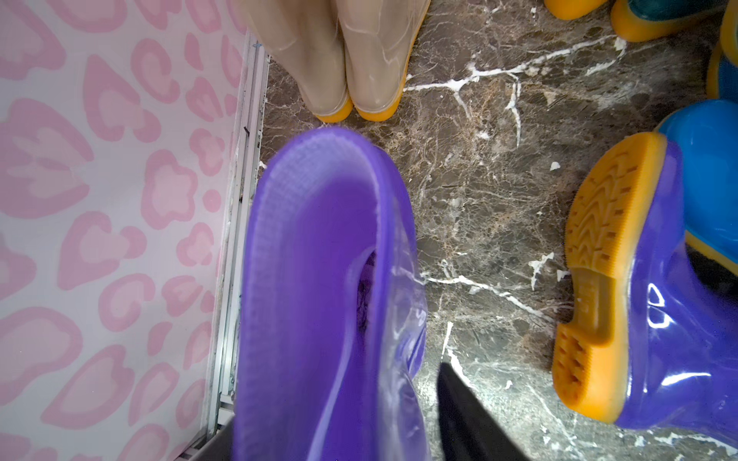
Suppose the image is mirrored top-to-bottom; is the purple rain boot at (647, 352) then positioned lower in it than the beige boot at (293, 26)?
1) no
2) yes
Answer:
1
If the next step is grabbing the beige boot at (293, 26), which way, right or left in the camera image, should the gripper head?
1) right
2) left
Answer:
2
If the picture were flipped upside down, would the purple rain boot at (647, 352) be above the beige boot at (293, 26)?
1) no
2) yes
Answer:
2
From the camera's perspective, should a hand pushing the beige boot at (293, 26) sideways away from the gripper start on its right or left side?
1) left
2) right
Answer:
2
